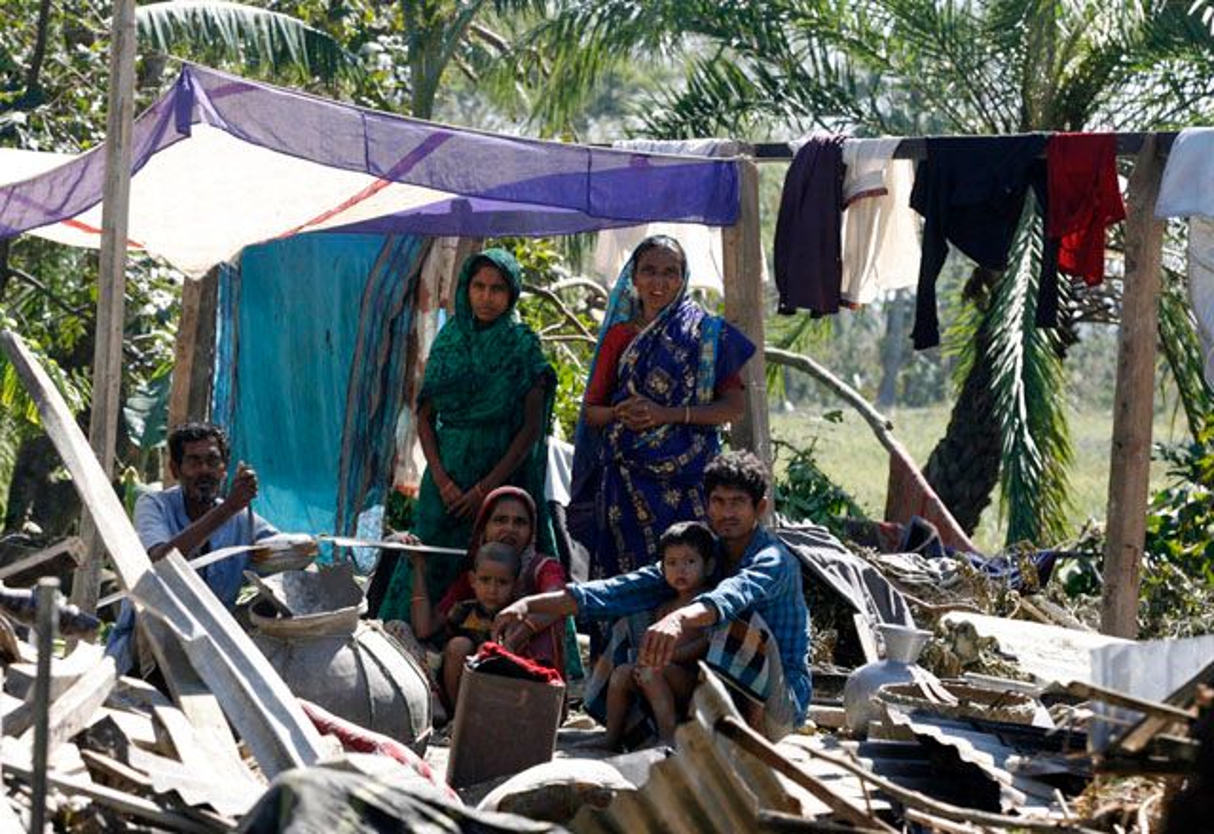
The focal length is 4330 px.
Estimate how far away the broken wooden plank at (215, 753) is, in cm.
991.8
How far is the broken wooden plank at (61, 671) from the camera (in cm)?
1040.6
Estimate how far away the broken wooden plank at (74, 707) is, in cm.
962.1
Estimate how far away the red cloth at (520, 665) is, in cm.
1168.7
